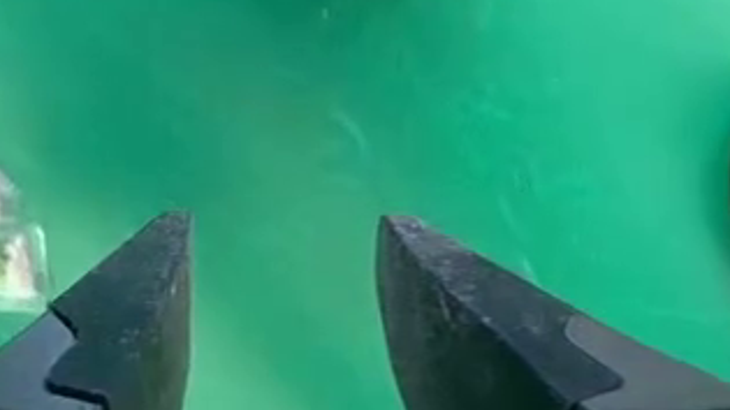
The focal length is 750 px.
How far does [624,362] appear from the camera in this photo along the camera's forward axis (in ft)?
0.234

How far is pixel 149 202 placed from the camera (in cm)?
32.2

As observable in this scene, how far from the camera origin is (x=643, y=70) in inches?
15.51

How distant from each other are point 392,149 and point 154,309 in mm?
286

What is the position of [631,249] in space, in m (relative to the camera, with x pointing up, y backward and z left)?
(-0.020, -0.401, -0.127)

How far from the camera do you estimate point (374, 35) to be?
0.348m

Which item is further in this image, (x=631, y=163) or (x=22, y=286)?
(x=631, y=163)

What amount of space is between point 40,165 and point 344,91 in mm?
139

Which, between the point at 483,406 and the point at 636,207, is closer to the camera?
the point at 483,406

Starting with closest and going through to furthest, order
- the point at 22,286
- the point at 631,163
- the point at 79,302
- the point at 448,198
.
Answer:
the point at 79,302
the point at 22,286
the point at 448,198
the point at 631,163

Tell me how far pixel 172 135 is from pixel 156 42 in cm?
4.1

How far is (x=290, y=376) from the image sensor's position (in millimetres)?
351

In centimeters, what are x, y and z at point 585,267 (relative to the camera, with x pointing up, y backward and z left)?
(-2.9, -39.3, -10.4)

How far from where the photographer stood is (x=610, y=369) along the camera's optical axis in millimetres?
70

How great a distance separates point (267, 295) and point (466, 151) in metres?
0.115

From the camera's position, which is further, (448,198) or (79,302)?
(448,198)

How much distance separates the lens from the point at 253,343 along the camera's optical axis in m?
0.343

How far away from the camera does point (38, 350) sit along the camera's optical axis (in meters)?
0.064

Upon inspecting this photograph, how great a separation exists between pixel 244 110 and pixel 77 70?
75 mm

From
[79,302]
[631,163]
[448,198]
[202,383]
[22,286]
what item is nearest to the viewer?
[79,302]

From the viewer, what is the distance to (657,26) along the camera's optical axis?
15.52 inches

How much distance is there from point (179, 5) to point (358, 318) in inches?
6.42

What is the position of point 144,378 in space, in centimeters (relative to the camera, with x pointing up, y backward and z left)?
(-1.6, -7.0, 2.1)
